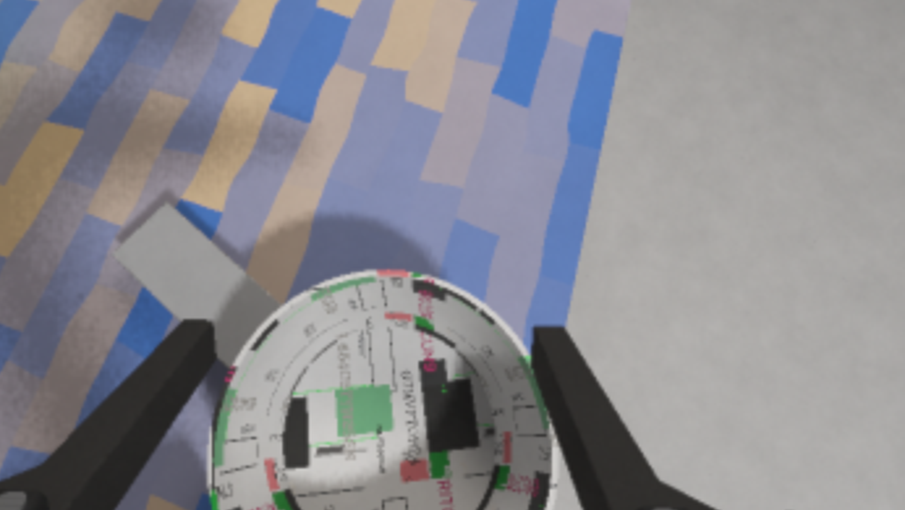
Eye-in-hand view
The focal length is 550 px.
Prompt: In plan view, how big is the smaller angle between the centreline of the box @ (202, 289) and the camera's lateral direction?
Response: 38 degrees

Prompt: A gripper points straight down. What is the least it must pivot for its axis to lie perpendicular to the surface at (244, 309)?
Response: 0 degrees

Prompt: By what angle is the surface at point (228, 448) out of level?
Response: 82 degrees

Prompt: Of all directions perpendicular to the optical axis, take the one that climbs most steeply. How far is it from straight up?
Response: 74 degrees

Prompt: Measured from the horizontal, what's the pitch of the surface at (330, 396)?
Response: 0 degrees

